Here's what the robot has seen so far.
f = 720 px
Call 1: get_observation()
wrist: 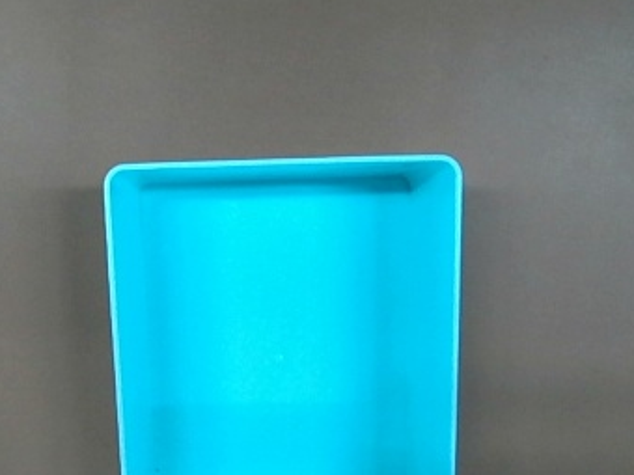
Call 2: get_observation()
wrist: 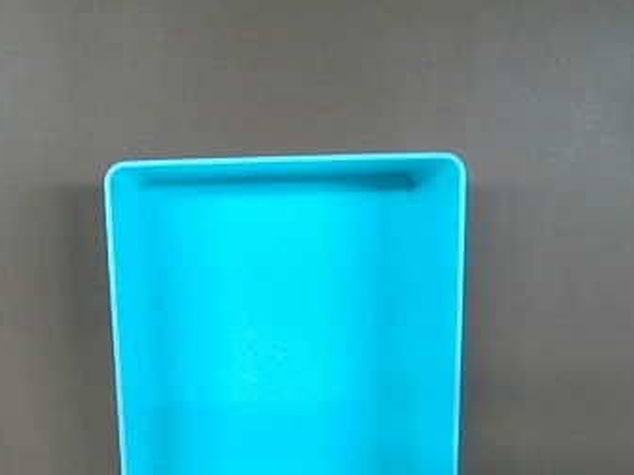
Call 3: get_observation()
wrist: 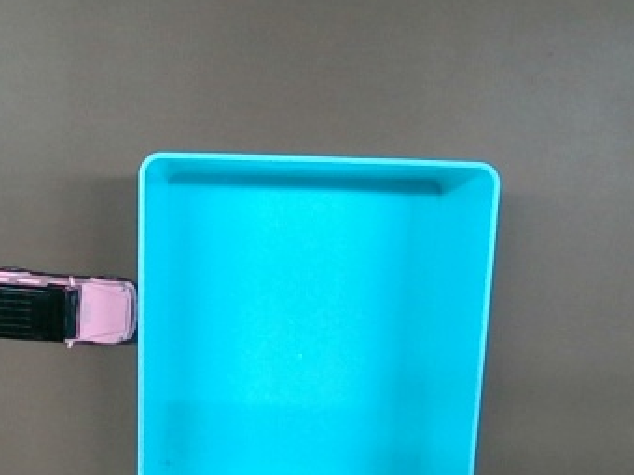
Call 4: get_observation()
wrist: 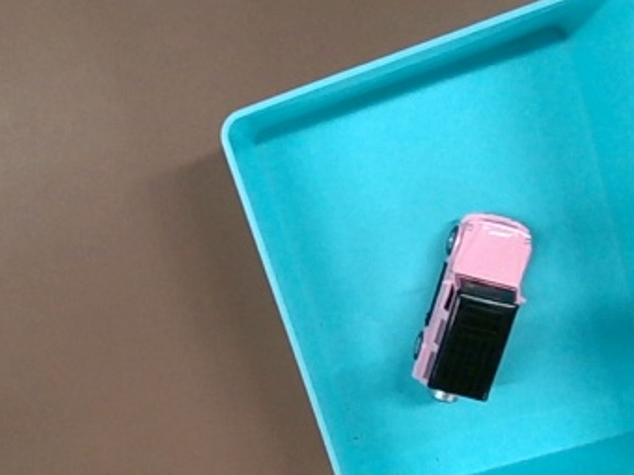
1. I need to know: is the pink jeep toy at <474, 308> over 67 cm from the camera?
No
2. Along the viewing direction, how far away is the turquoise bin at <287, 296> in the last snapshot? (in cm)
Roughly 46.6 cm
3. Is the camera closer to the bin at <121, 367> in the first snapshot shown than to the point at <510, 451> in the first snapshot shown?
Yes
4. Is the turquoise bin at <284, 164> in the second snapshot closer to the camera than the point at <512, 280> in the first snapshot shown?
Yes
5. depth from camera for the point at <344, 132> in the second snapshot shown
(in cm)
Roughly 59.4 cm
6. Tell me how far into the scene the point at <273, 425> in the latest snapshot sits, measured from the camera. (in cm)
Roughly 55.4 cm
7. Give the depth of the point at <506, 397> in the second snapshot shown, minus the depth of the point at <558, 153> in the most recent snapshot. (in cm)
9.4 cm
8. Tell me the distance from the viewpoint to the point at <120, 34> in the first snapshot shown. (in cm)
Roughly 57.3 cm
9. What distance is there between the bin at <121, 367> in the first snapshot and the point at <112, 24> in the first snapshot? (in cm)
Roughly 27.8 cm
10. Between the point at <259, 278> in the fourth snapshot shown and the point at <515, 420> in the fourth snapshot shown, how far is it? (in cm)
Roughly 22.1 cm
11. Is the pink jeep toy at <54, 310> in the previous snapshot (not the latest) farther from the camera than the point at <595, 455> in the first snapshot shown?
No
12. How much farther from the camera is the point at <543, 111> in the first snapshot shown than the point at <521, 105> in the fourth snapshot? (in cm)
9.4 cm
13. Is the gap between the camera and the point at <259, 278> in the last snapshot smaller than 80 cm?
Yes
